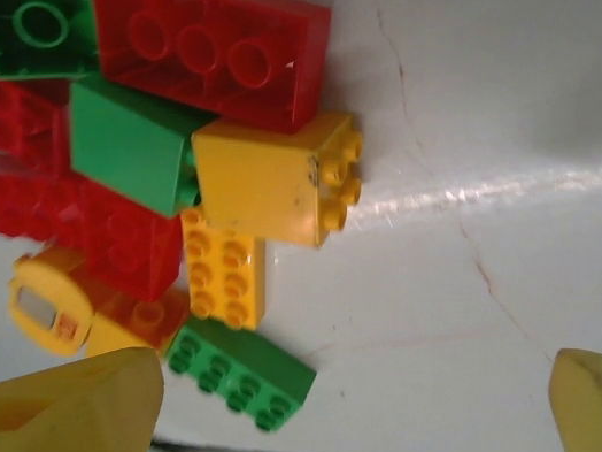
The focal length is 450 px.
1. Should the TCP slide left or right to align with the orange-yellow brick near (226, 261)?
Left.
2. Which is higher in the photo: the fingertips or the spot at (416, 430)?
The fingertips.
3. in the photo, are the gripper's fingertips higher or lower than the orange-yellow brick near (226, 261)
Lower.
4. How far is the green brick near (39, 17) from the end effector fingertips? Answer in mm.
About 142 millimetres.
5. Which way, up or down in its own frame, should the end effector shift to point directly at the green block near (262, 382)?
Down.
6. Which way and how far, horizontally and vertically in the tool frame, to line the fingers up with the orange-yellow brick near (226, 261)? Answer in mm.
Left 50 millimetres, down 24 millimetres.
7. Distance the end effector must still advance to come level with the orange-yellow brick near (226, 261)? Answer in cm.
About 7.8 centimetres.
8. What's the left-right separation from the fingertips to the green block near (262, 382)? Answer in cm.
Left 4.0 centimetres.
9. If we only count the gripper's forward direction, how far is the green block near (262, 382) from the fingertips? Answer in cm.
About 7.3 centimetres.
